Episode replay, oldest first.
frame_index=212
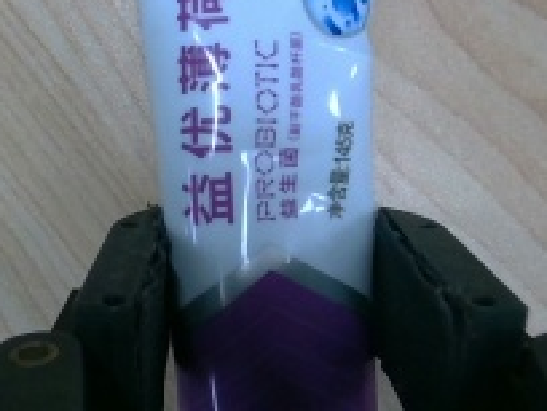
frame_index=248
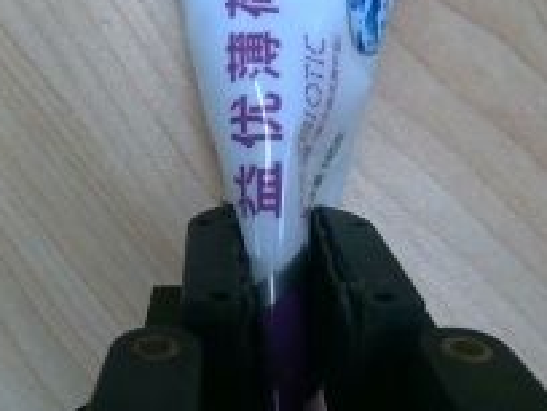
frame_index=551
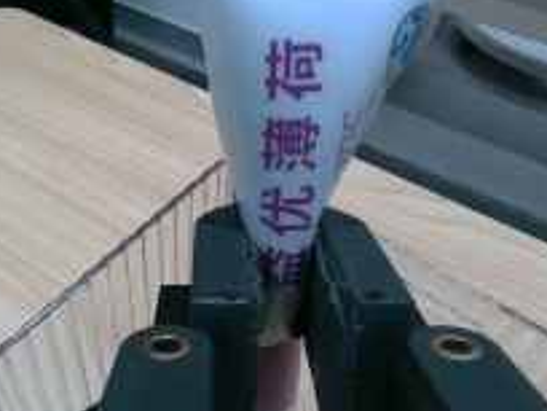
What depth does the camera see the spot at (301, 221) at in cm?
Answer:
approximately 8.9 cm
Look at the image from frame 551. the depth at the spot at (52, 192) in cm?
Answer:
approximately 30.6 cm
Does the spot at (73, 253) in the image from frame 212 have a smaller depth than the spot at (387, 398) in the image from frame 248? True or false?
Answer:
false
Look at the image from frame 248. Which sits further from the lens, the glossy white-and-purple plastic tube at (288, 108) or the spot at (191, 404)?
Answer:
the glossy white-and-purple plastic tube at (288, 108)
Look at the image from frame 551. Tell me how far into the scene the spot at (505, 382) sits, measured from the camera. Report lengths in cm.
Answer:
approximately 6.6 cm
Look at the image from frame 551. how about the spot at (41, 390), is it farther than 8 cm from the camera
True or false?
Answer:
true
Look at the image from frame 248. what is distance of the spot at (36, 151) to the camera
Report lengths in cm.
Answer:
approximately 11.4 cm
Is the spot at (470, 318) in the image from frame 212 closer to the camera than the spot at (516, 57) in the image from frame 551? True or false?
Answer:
true
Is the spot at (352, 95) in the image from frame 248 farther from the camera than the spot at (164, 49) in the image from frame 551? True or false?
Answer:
false
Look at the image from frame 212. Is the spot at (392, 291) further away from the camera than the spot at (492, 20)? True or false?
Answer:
false
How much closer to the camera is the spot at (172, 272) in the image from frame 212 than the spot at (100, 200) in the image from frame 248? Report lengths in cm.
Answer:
3.3 cm
